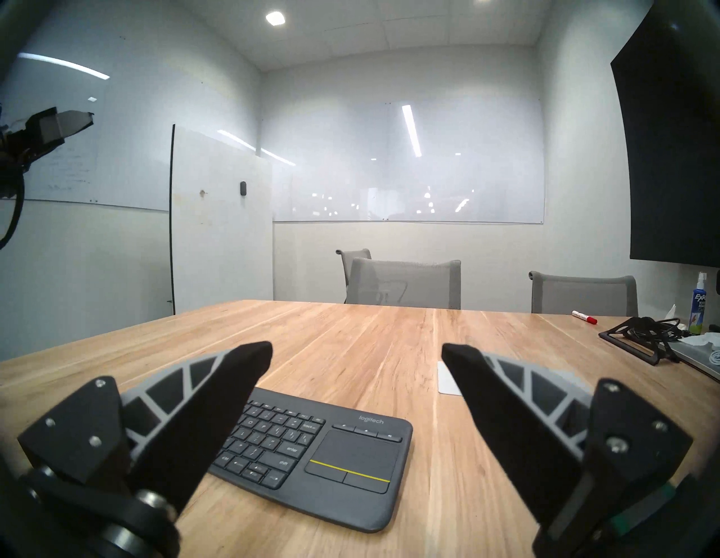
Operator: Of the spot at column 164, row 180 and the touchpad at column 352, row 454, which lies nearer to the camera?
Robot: The touchpad at column 352, row 454 is nearer.
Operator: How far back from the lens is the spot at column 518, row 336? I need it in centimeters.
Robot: I'd say 67.1 centimeters.
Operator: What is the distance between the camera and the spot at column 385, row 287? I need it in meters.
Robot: Maybe 1.137 meters.
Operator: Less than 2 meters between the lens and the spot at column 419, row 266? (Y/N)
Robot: Y
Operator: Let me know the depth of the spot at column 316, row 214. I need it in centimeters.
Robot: I'd estimate 289.8 centimeters.
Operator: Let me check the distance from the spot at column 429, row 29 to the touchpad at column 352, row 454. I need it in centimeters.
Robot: It's about 317.2 centimeters.
